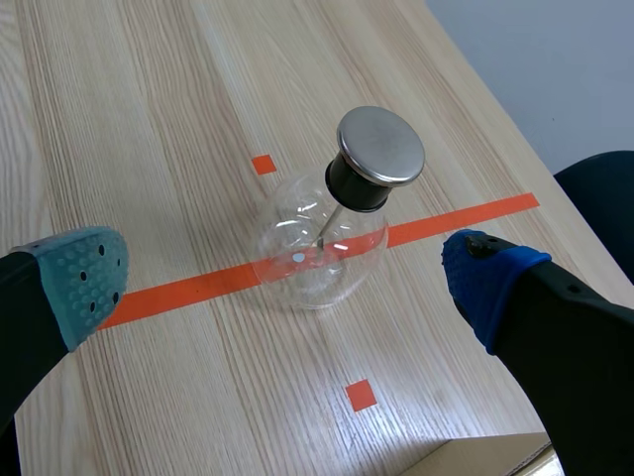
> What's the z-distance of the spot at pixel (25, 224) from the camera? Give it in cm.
27.7 cm or so.
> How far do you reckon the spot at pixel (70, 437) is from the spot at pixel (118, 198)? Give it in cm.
Roughly 17.0 cm in a straight line.
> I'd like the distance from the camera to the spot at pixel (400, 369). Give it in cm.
Close to 31.0 cm.
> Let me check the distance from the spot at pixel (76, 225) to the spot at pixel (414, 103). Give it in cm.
Estimated: 39.0 cm.
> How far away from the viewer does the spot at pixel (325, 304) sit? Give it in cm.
31.7 cm or so.
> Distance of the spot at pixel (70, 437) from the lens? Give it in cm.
Somewhere near 22.8 cm.
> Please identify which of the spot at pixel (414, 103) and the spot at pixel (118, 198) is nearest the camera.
That would be the spot at pixel (118, 198).
